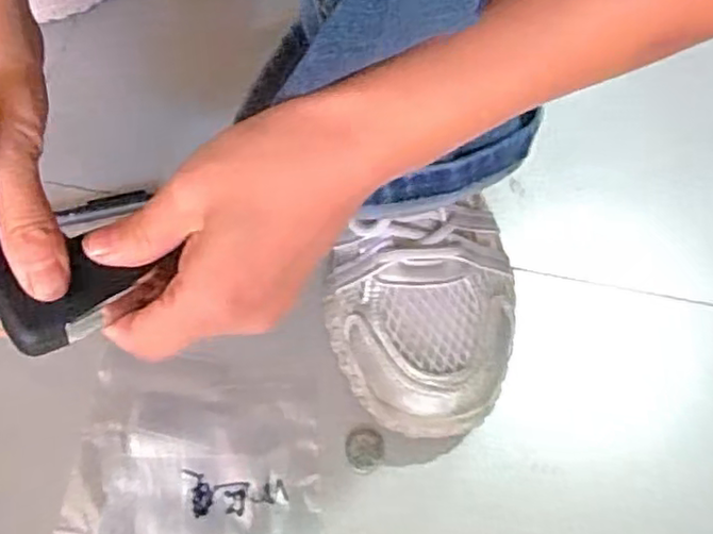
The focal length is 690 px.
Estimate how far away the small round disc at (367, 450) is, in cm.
35.2
